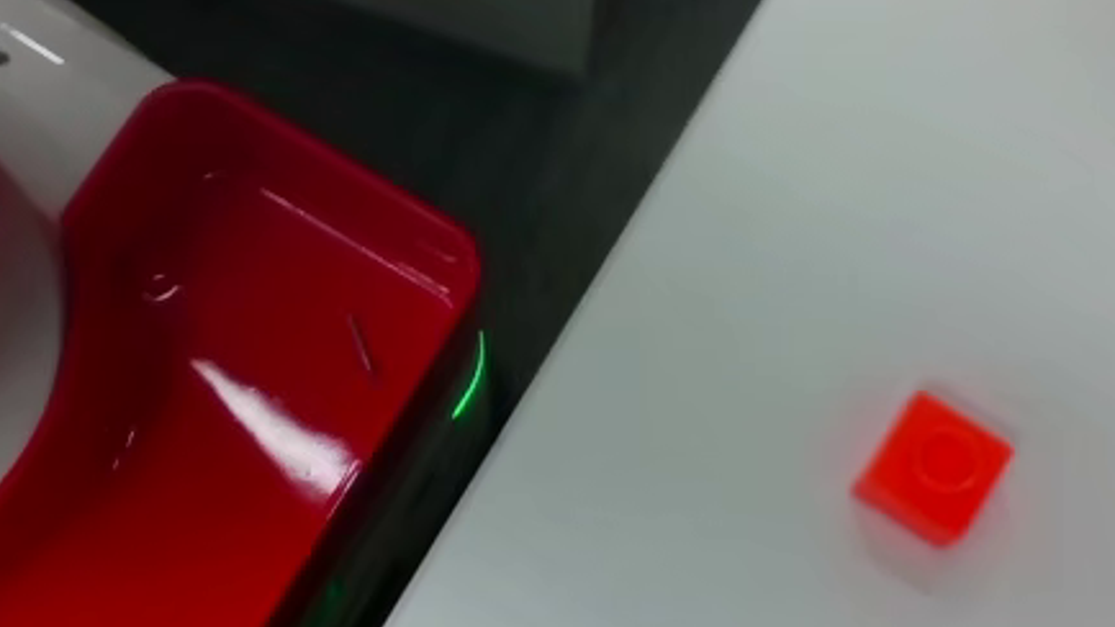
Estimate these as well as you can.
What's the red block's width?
0.016 metres
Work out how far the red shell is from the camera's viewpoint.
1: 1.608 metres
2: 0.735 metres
2
